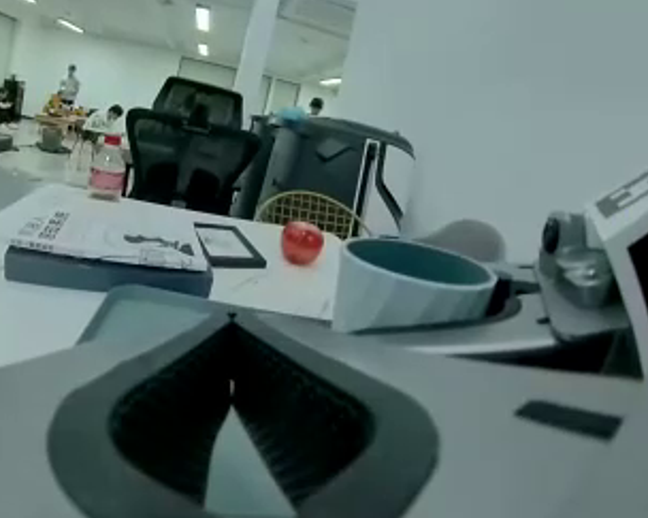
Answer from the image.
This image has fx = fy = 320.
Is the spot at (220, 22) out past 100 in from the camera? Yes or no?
Yes.
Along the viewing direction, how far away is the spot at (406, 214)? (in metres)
Approx. 1.867 m.
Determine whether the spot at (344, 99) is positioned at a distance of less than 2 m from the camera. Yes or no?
No.
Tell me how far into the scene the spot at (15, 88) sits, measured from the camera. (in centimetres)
Approx. 323.7 cm.
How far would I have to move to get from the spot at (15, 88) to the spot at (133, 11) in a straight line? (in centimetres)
Approx. 261.4 cm.
